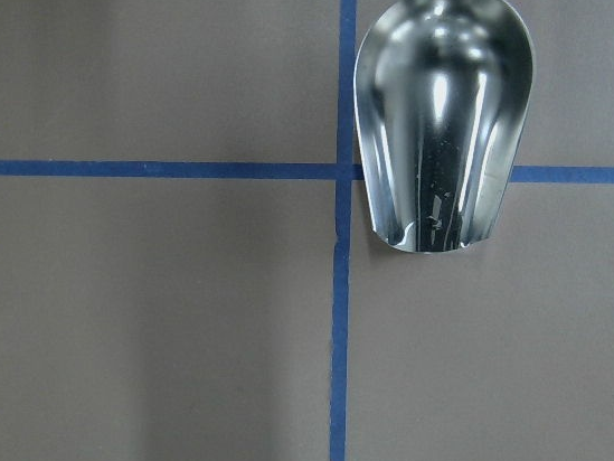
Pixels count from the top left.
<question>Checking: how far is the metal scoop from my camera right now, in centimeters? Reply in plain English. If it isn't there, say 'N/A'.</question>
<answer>In camera coordinates, the metal scoop has a depth of 28.9 cm.</answer>
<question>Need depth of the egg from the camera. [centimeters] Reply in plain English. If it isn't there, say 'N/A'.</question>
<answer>N/A</answer>
